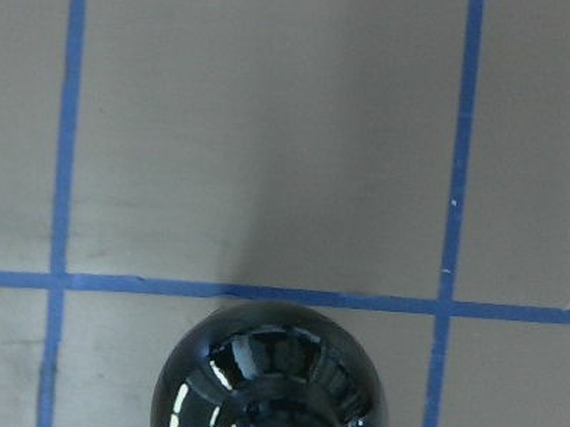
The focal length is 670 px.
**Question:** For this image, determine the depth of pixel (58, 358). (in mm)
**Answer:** 399 mm from the camera.

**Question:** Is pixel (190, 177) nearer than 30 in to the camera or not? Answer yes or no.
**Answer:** yes

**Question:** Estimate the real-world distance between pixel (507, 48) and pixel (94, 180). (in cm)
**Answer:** Straight line: 26.9 cm.

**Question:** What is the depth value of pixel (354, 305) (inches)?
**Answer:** It's about 16.6 in away.

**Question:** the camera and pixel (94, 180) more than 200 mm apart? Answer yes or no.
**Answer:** yes

